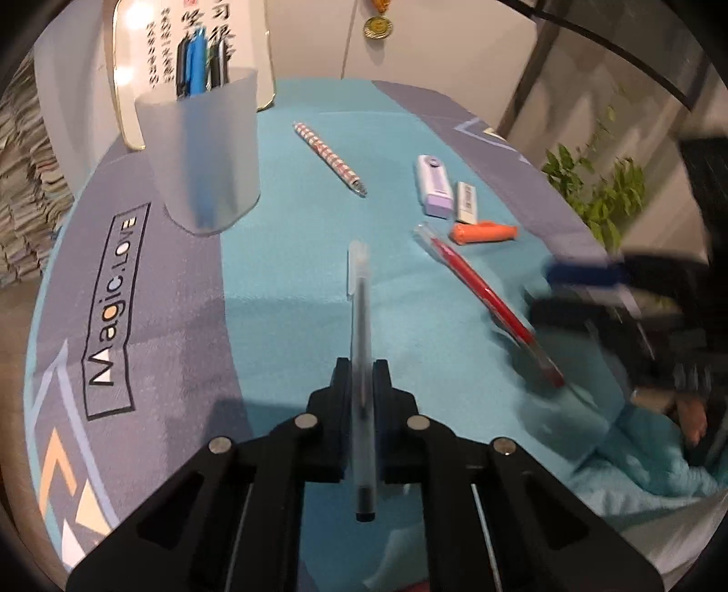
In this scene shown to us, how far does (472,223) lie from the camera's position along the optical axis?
0.200 m

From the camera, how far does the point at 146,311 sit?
0.123 metres

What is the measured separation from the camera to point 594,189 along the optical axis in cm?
49.6

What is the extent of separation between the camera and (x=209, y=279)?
14.3cm

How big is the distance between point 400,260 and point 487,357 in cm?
8.0

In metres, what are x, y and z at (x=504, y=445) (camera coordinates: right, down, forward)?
(0.040, 0.043, 0.065)

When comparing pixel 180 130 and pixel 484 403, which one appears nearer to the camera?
pixel 180 130

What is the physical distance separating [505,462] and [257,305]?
0.431 ft

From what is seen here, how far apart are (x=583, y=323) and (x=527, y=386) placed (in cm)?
5.9

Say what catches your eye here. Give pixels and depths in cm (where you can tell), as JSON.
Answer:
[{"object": "clear pen", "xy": [362, 364]}, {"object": "orange marker", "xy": [483, 232], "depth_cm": 19.2}]

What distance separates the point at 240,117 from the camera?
0.118m

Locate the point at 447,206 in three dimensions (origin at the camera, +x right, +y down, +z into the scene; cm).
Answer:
(6.2, -6.9, 19.7)

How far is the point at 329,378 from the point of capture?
128mm

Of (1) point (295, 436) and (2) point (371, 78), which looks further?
(2) point (371, 78)

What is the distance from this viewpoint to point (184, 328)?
4.89 inches

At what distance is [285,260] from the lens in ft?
0.521

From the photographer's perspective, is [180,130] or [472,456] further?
[180,130]

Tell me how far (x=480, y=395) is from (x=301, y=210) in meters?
0.163
